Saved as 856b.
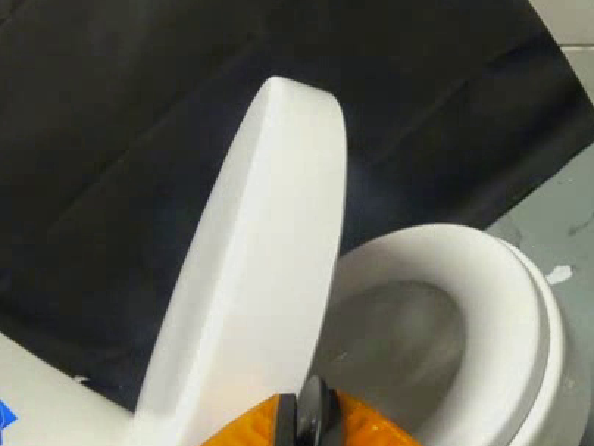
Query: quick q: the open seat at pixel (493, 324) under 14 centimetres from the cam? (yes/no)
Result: no
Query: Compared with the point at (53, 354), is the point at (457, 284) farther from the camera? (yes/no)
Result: no
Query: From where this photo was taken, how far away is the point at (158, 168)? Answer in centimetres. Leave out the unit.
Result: 95.0
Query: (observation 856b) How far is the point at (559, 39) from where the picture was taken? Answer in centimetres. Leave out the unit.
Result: 35.7
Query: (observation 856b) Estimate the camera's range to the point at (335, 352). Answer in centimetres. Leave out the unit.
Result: 46.3
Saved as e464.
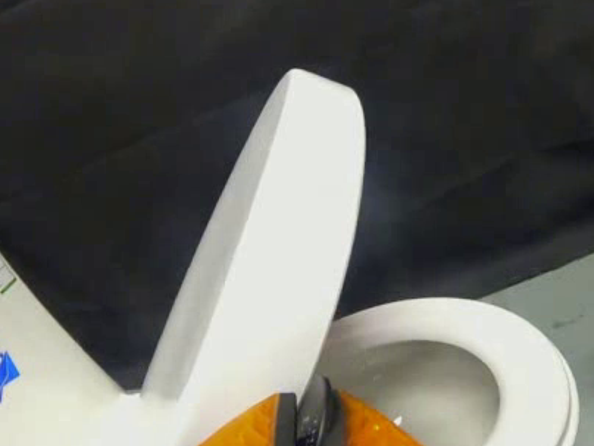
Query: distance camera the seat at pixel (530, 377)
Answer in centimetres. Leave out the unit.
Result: 35.1
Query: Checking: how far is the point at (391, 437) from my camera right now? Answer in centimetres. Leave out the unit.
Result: 11.4
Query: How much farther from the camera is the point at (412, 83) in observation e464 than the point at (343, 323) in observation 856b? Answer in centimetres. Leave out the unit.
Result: 47.0
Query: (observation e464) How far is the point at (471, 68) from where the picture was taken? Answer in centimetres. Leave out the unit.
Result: 92.4
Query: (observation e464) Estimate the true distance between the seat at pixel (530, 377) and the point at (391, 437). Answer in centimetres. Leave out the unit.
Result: 30.2
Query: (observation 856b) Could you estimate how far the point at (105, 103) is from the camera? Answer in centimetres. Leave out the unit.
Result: 88.1
